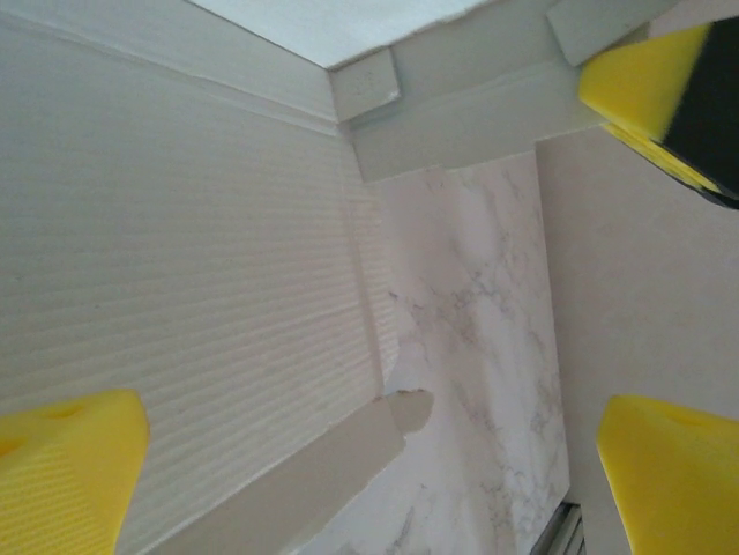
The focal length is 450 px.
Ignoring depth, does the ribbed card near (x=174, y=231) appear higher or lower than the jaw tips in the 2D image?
higher
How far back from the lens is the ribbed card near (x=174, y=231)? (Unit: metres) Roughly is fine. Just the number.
0.13
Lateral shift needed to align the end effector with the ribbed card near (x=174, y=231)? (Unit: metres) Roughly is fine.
left: 0.06
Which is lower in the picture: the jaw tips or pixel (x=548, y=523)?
pixel (x=548, y=523)
